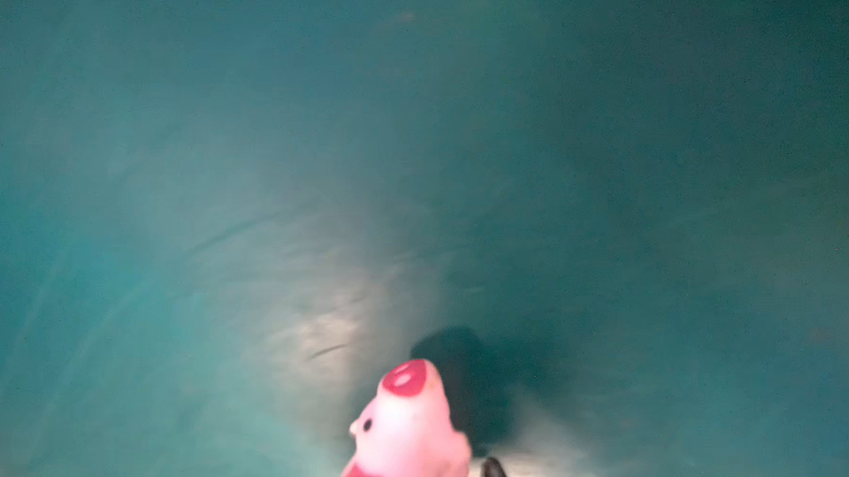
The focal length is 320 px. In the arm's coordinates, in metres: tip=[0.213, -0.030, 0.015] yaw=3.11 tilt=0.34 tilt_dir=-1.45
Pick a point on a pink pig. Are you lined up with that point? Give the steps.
Pink pig: pixel (406, 469)
Where the gripper would land: (433, 467)
Error right in the image ≈ -0.005 m
Error up in the image ≈ 0.014 m
Image right, in the arm's axes = (cos(yaw), sin(yaw)) = (cos(3.11), sin(3.11)) = (-1.000, 0.032)
Image up, in the arm's axes = (-sin(yaw), cos(yaw)) = (-0.032, -1.000)
Move = error right * image right + error up * image up = -0.005 * (-1.000, 0.032) + 0.014 * (-0.032, -1.000) = (0.005, -0.014) m
Target = tip + move = (0.213, -0.030) + (0.005, -0.014) = (0.218, -0.044) m
Distance to move = sqrt(0.005^2 + (-0.014)^2) = 0.015 m
Lined up (within 0.02 m)? 0.015 < 0.02, so yes
